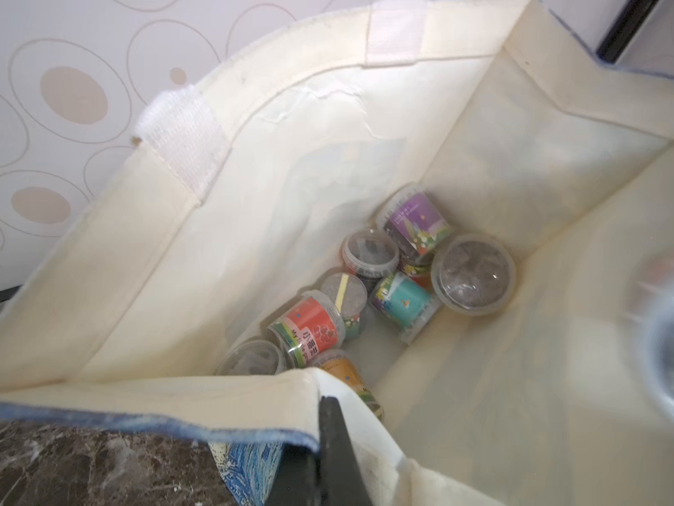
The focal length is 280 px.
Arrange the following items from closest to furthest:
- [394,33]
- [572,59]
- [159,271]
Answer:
1. [159,271]
2. [394,33]
3. [572,59]

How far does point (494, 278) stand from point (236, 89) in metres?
0.284

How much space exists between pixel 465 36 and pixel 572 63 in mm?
71

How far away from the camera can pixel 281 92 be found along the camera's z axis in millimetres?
155

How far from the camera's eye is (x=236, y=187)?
160 millimetres

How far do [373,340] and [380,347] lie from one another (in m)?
0.010

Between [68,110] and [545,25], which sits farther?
[68,110]

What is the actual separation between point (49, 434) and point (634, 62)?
1050 mm

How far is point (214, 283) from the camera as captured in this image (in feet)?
0.591

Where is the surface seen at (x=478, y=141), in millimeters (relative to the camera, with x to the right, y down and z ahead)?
(132, -99, 278)

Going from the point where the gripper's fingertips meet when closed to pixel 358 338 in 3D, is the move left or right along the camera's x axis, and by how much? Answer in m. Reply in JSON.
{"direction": "right", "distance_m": 0.031}

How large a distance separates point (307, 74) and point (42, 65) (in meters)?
0.310

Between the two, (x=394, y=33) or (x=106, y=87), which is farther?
(x=106, y=87)

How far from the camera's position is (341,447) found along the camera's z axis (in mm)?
71

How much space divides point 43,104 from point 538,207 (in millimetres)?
516

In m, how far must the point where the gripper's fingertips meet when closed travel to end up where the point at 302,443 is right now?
0.026

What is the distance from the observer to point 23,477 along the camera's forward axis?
26.6cm

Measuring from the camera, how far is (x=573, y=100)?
0.682 feet

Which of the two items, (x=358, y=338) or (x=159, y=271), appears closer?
(x=159, y=271)

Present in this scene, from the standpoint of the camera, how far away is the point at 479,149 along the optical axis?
0.282 meters

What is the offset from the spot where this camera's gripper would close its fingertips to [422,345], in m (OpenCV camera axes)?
(0.105, 0.050, 0.242)

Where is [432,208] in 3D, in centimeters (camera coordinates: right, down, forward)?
(10.7, -4.7, 32.9)

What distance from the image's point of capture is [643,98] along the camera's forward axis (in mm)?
186

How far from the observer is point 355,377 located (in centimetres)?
28.4

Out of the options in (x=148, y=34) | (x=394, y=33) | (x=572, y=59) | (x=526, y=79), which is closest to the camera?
(x=394, y=33)

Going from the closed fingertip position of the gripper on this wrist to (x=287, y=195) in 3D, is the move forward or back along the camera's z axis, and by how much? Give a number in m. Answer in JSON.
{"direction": "forward", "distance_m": 0.122}

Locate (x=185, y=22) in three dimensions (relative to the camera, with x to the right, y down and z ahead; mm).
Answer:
(-163, -233, 292)
